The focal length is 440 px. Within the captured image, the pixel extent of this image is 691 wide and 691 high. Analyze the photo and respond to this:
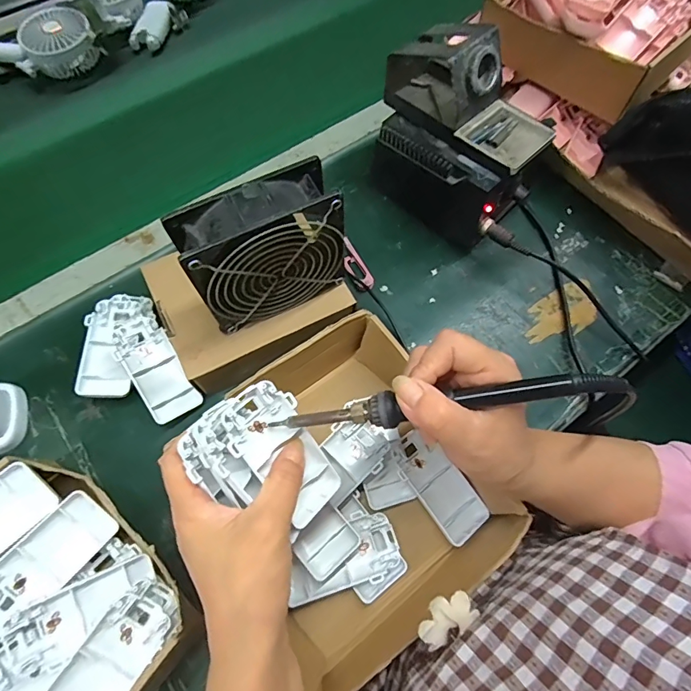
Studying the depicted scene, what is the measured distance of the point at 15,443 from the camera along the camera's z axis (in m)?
0.39

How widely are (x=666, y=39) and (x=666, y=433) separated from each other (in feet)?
3.73

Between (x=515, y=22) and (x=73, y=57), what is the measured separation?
55.8 cm

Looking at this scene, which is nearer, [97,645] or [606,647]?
[606,647]

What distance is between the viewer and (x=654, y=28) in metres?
0.47

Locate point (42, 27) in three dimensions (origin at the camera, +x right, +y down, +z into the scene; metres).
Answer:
(-0.385, -0.405, 0.562)

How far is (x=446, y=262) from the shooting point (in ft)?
1.61

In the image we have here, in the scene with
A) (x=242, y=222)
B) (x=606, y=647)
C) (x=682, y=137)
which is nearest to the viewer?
(x=606, y=647)

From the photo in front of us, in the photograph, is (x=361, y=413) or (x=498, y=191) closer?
(x=361, y=413)

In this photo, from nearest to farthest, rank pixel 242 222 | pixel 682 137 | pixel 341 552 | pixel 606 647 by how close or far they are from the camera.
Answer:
pixel 606 647, pixel 242 222, pixel 341 552, pixel 682 137

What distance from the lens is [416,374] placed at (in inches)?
10.37

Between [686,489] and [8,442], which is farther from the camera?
[8,442]

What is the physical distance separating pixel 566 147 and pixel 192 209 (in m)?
0.46

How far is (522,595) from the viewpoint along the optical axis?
0.27 metres

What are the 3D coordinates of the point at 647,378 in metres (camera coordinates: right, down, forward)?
(0.881, 0.097, 1.290)

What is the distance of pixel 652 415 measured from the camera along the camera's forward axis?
129.0 centimetres

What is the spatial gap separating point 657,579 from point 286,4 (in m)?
0.96

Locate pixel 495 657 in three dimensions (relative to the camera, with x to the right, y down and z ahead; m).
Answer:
(0.084, 0.176, 0.249)

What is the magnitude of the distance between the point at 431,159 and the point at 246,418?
0.31 m

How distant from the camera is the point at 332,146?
0.56 m

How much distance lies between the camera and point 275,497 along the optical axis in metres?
0.27

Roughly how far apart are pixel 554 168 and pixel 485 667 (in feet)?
1.70

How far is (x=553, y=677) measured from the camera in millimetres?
229
